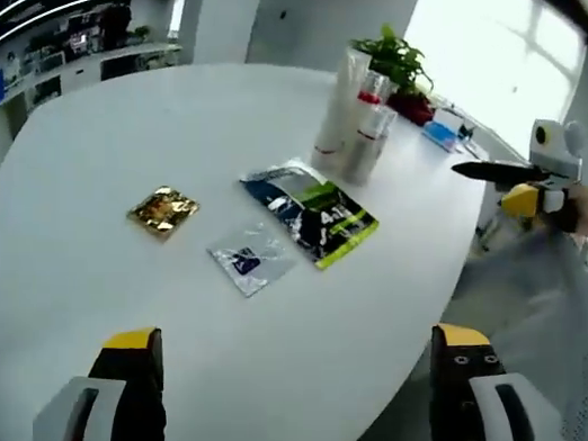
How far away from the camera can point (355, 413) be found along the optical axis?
0.433ft

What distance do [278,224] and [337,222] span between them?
0.229 feet

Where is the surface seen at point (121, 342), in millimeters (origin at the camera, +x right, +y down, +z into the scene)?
(-76, 53, 74)

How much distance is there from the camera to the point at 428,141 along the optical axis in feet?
2.401

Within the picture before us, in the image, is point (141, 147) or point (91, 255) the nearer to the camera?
point (91, 255)

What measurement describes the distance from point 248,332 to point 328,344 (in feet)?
0.213

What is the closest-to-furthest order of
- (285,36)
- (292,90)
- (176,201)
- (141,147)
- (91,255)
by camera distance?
1. (91,255)
2. (176,201)
3. (141,147)
4. (292,90)
5. (285,36)

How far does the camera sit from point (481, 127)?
151.5 cm

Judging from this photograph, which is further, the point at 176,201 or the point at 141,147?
the point at 141,147

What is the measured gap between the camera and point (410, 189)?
39.8 centimetres

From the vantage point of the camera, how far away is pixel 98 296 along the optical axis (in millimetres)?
143

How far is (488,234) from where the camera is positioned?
150.6 centimetres

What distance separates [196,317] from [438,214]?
0.396 meters

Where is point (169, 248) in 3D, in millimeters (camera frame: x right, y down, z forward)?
(-116, 25, 199)

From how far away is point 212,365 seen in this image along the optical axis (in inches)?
5.49

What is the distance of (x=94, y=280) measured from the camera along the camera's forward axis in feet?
0.494

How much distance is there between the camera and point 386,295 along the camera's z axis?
0.722ft

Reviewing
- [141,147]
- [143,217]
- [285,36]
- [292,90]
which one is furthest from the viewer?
[285,36]

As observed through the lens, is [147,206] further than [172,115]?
No

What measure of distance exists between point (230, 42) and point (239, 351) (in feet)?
9.766

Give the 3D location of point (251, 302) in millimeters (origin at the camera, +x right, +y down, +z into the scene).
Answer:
(-34, 66, 185)

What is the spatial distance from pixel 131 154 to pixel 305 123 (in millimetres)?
357

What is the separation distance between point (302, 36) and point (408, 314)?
10.245 feet
